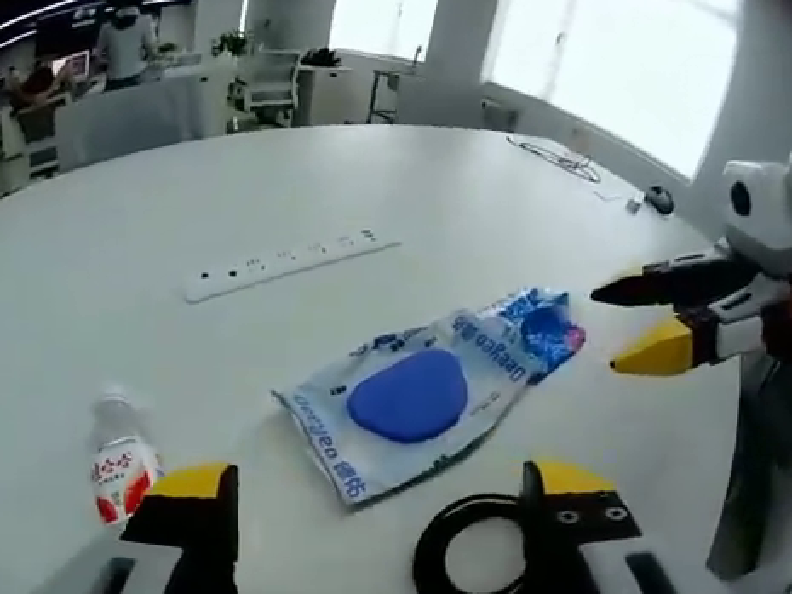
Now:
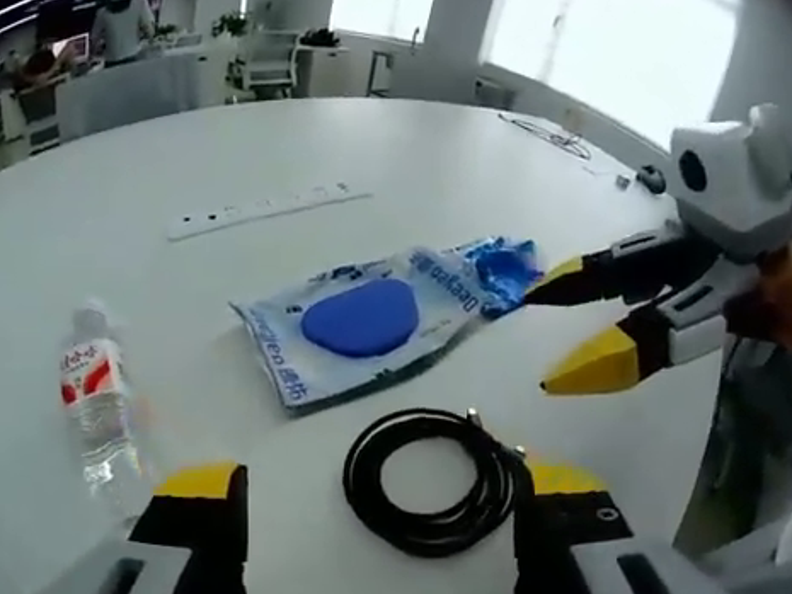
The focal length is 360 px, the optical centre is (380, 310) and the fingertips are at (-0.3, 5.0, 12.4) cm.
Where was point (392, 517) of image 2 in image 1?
out of view
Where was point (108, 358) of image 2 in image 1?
[145, 467]
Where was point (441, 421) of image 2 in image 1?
[500, 504]
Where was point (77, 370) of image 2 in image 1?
[112, 482]
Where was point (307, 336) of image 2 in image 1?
[356, 421]
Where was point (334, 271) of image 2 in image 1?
[375, 341]
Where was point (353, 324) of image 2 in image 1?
[403, 405]
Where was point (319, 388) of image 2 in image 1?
[377, 482]
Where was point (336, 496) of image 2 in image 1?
[404, 589]
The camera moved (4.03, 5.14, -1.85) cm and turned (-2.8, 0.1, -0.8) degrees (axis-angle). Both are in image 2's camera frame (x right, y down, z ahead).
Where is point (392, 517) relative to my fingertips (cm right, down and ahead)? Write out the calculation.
Match in image 1: out of view, so can't triangulate
Depth by eye ≈ 20.2 cm
Right of the camera ≈ 0.8 cm
Down from the camera ≈ 13.2 cm
Offset = (right, down, depth) − fingertips = (0.8, 13.2, 20.2) − (-0.3, 5.0, 12.4) = (1.1, 8.2, 7.8) cm
Is that point where the fingertips would close? no
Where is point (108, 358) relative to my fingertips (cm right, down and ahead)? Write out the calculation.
Match in image 1: (145, 467)
Lens distortion: too large to triangulate
Depth by eye ≈ 18.8 cm
Right of the camera ≈ -18.2 cm
Down from the camera ≈ 3.2 cm
Offset = (right, down, depth) − fingertips = (-18.2, 3.2, 18.8) − (-0.3, 5.0, 12.4) = (-17.9, -1.8, 6.4) cm
Is that point where the fingertips would close? no
